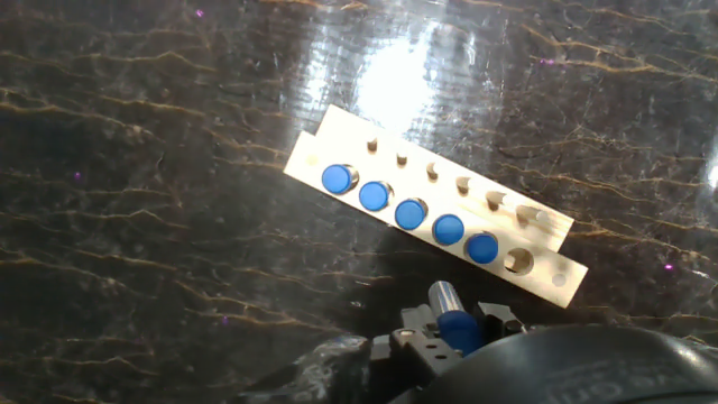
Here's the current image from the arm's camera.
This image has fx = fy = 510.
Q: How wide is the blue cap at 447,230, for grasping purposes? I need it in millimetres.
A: about 22 millimetres
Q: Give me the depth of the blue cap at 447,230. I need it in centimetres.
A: about 36 centimetres
